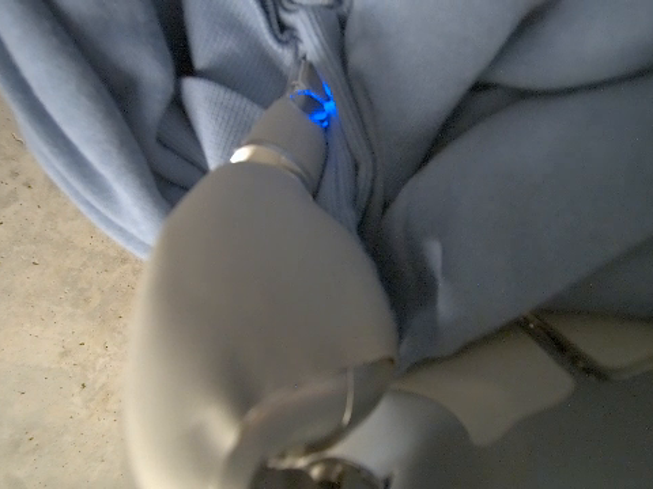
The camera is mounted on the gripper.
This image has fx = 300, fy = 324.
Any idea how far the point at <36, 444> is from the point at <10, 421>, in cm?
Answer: 7 cm
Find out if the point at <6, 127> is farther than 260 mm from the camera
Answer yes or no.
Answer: yes
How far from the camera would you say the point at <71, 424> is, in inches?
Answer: 29 in
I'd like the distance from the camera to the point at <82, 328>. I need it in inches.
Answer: 28 in
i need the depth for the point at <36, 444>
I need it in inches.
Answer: 28 in
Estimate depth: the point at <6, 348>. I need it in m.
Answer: 0.67 m
